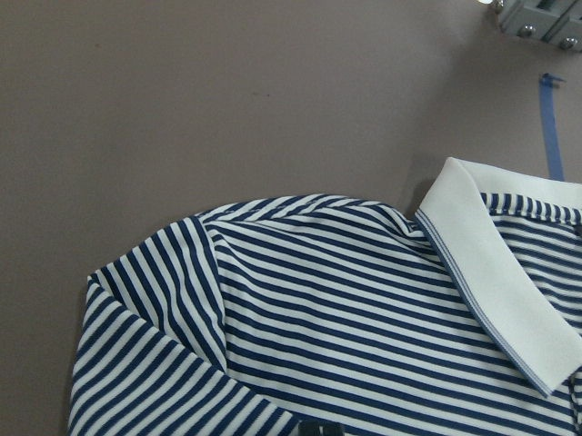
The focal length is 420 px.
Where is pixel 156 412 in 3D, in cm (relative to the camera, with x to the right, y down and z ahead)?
(-5.0, 7.2, 15.8)

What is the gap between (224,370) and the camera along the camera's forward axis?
0.568 ft

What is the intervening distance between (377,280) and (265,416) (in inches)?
3.28

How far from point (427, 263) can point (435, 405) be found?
0.065 metres

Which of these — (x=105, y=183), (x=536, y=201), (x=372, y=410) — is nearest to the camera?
(x=372, y=410)

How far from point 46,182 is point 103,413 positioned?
0.356 feet

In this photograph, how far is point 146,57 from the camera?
0.236m

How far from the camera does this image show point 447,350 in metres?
0.197

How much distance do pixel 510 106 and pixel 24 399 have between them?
0.302m

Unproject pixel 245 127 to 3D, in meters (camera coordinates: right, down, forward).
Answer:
(-0.025, -0.051, 0.230)

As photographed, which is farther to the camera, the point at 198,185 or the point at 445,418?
the point at 198,185

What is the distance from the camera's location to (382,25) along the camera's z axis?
0.915 feet

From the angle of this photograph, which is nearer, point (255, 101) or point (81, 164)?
point (81, 164)

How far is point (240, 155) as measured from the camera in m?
0.223

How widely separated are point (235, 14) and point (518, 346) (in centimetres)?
24.2

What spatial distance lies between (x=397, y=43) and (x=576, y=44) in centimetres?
13.1

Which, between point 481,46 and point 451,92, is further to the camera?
point 481,46

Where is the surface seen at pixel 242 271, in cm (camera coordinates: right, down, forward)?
(-2.2, 2.3, 18.9)

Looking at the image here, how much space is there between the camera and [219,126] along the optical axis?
227mm

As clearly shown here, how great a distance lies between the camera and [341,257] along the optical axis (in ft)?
0.679

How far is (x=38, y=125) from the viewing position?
208 millimetres

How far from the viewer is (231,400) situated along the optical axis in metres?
0.161

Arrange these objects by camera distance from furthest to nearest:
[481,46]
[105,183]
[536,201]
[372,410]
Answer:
1. [481,46]
2. [536,201]
3. [105,183]
4. [372,410]
